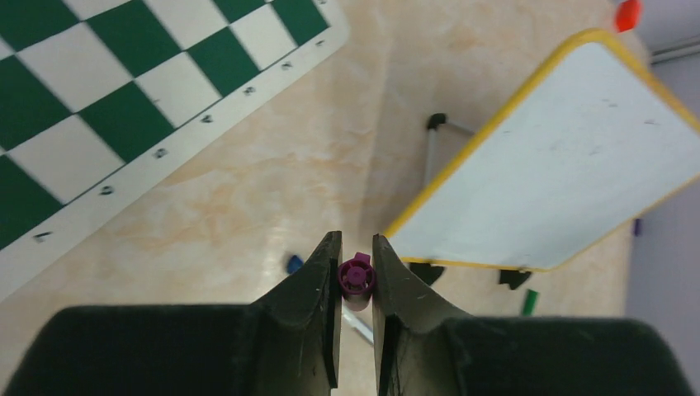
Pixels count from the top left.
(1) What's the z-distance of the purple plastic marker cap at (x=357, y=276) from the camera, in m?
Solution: 0.118 metres.
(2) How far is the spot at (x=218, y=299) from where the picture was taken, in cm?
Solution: 24.6 centimetres.
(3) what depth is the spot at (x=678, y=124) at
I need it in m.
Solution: 0.270 metres.
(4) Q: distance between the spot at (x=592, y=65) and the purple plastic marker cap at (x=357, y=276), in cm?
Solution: 18.4 centimetres.
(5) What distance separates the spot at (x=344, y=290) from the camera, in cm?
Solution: 11.8 centimetres.
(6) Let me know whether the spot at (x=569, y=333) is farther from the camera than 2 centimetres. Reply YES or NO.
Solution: YES.
